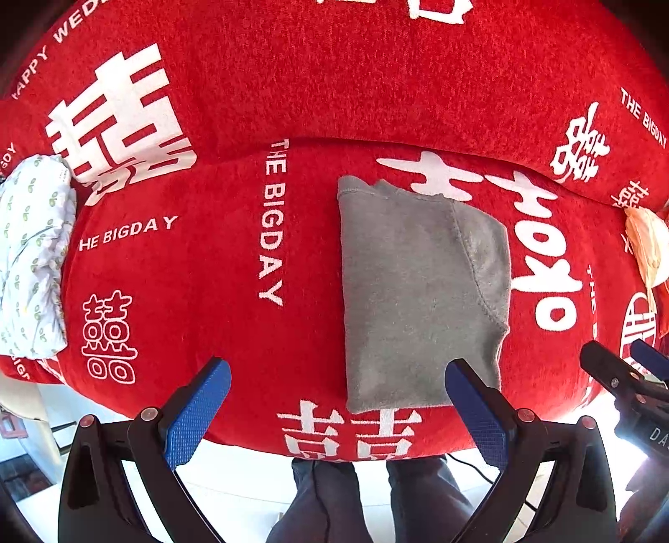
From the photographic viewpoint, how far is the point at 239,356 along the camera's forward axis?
0.339 m

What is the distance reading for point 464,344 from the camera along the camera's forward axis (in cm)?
28.7

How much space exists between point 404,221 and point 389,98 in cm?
17.6

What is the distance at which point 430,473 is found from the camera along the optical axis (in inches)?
13.34

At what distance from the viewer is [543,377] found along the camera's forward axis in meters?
0.311

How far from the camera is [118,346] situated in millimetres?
335

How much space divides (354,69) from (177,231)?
0.381 meters

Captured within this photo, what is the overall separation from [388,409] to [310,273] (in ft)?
0.711

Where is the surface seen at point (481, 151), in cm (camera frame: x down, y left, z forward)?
(-22.5, -24.5, 34.2)

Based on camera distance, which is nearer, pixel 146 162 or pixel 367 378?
pixel 367 378

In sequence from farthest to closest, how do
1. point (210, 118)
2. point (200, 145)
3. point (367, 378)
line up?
point (200, 145)
point (210, 118)
point (367, 378)

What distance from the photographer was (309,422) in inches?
12.82

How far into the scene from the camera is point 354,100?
28.8 cm

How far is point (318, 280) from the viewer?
0.347 metres

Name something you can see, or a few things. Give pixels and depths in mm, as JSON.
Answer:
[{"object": "grey fleece garment", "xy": [418, 292], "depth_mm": 294}, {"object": "red sofa cover", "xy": [200, 272], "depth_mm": 377}]

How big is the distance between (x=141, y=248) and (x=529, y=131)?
70.5 centimetres

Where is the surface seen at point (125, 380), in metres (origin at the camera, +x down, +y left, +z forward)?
(0.178, 0.390, 0.331)

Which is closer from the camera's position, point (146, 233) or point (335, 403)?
point (335, 403)
